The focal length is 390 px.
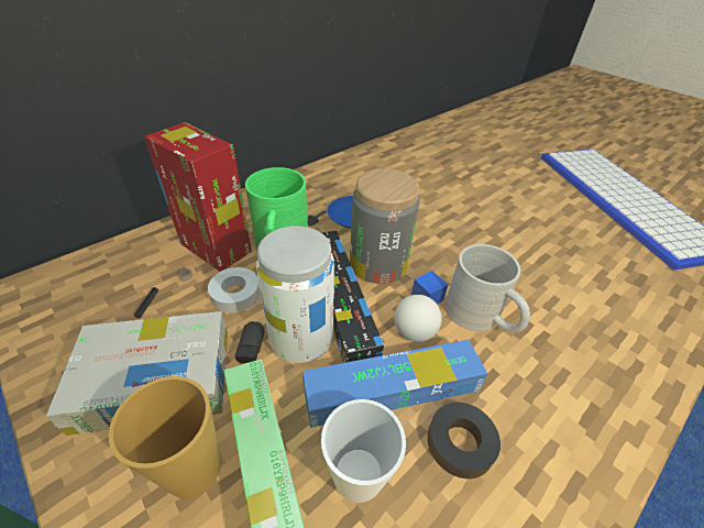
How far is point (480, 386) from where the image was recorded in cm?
42.8

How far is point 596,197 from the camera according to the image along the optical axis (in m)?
0.72

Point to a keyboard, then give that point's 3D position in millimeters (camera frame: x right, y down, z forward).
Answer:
(634, 207), at (505, -101, 698)

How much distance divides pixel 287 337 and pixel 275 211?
0.17 meters

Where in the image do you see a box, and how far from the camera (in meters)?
[135, 363], 0.396 meters

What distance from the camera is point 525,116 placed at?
1.02 metres

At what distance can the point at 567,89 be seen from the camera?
118.7cm

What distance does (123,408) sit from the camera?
30.0 cm

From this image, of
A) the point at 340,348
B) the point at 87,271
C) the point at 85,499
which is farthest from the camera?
the point at 87,271

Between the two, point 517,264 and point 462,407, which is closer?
point 462,407

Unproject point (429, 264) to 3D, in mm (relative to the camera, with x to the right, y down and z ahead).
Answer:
(117, 1, 586)

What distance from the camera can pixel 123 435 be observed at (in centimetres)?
29.9

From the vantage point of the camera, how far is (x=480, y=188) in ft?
2.46

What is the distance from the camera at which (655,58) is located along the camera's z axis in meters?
1.22

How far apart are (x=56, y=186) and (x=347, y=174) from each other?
0.51m

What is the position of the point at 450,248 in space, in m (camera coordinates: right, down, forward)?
(0.156, -0.025, 0.616)

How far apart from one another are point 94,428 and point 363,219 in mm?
358

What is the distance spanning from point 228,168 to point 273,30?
0.46 m

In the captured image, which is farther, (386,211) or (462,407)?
(386,211)

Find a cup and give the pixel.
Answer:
[165,432]
